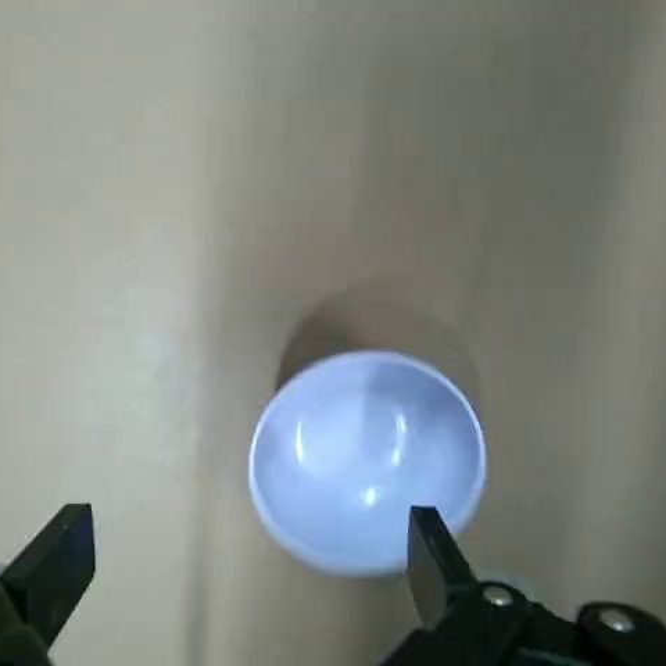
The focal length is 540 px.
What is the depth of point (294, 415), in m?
0.35
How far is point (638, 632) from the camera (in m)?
0.08
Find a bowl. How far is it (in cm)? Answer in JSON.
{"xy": [368, 437], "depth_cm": 35.3}
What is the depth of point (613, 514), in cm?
37.4
